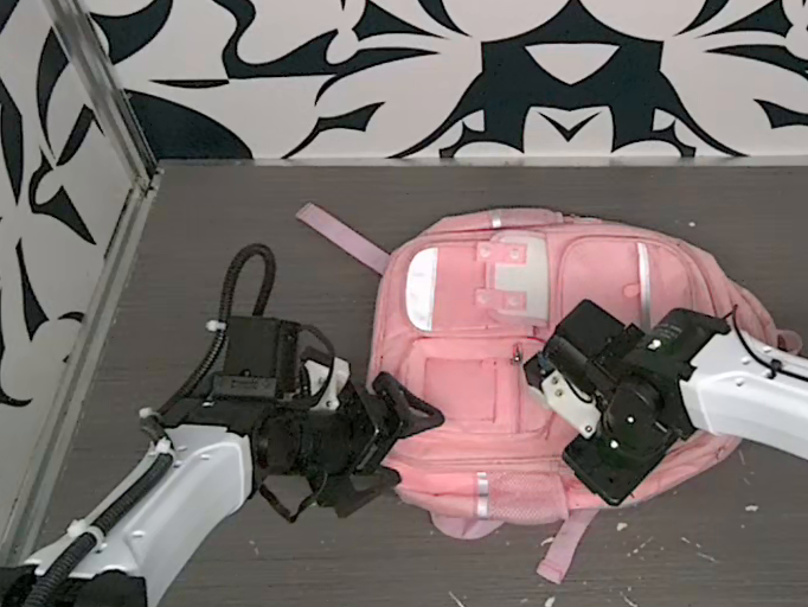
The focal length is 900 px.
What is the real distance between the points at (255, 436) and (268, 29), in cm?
64.8
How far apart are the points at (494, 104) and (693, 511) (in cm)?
59.7
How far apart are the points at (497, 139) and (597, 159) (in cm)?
14.8
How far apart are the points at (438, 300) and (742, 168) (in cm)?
51.9
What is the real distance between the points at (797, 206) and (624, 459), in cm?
60.8
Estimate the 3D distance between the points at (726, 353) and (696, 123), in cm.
68.2
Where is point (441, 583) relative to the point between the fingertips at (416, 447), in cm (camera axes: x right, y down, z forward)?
2.5, 13.2, -0.3
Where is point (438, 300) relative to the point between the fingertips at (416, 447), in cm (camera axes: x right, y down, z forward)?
1.1, -13.8, 10.9
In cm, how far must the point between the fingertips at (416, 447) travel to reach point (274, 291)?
20.6
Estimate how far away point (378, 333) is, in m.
0.986
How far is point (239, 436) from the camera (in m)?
0.624
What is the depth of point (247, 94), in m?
1.197
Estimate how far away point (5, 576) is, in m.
0.449
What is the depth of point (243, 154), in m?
1.282
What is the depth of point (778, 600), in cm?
86.6
